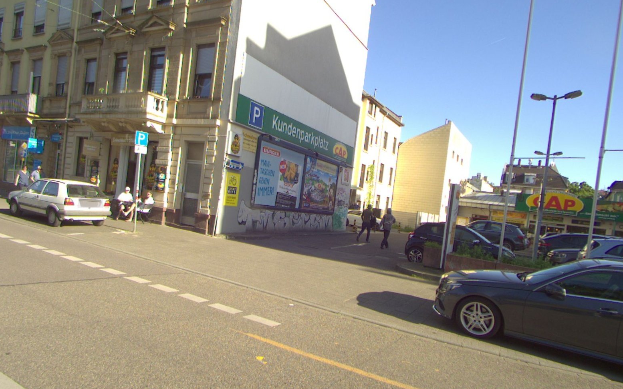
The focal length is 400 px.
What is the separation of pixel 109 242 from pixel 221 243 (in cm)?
333

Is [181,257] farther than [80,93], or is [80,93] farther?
[80,93]

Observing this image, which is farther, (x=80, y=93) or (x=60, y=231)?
(x=80, y=93)

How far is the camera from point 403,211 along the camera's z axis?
4717cm

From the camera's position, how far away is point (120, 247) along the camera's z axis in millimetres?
10297

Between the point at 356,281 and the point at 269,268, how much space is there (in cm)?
214

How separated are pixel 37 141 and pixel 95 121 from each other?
538cm

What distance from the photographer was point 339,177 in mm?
23046

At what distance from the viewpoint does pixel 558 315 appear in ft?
18.8

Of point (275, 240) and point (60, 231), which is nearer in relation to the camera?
point (60, 231)

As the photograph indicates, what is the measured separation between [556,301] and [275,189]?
41.9 feet

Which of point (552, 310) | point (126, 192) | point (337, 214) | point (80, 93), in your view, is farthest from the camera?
point (337, 214)

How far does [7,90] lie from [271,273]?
74.8 feet

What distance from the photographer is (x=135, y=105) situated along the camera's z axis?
50.6ft

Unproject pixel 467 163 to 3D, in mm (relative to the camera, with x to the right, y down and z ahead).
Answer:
(21493, -4079, 55534)

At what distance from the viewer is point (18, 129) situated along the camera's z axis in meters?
21.8

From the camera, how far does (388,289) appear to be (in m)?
8.99

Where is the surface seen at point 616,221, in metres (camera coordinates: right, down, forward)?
(32.68, 2.85, 43.30)

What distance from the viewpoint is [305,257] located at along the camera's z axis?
476 inches

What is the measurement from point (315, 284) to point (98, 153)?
1386 centimetres

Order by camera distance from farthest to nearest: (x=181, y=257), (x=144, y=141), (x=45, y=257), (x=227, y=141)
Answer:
(x=227, y=141)
(x=144, y=141)
(x=181, y=257)
(x=45, y=257)

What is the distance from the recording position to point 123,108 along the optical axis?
1572 centimetres

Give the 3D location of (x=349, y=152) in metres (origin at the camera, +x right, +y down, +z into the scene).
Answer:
(2.30, -2.41, 24.04)
